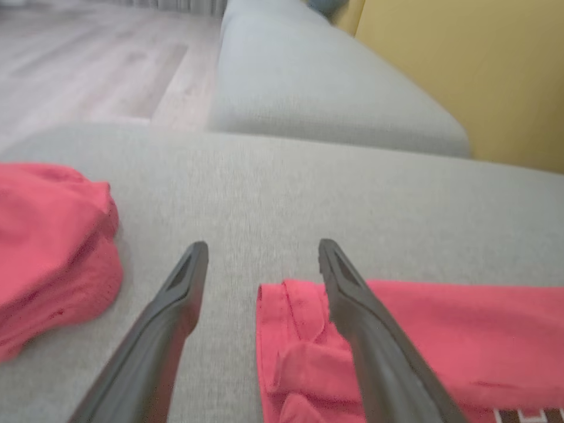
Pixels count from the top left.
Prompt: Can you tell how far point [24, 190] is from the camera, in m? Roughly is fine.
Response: 0.14 m.

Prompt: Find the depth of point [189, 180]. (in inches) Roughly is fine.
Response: 11 in.

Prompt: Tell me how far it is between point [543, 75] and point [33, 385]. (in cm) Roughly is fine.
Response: 83 cm.

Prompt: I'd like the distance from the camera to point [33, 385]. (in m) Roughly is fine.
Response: 0.13 m.

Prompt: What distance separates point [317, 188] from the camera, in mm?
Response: 298 mm.

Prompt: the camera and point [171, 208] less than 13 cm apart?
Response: Nope.

